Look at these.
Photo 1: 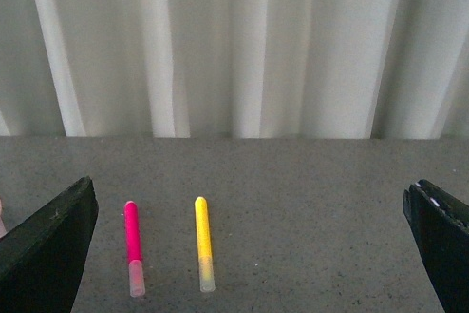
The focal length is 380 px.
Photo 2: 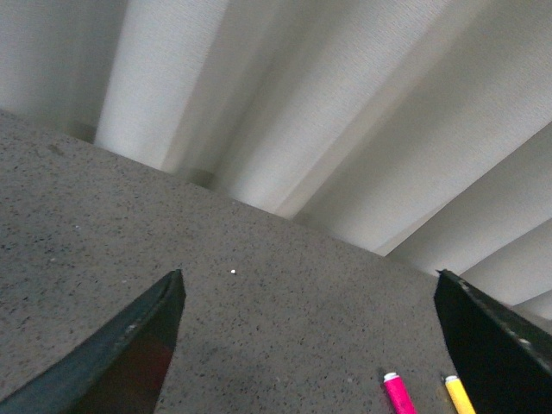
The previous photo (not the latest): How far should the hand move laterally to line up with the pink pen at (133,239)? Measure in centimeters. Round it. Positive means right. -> -10
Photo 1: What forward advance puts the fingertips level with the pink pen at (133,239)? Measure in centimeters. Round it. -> 23
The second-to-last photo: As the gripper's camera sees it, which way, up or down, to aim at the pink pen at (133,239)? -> down
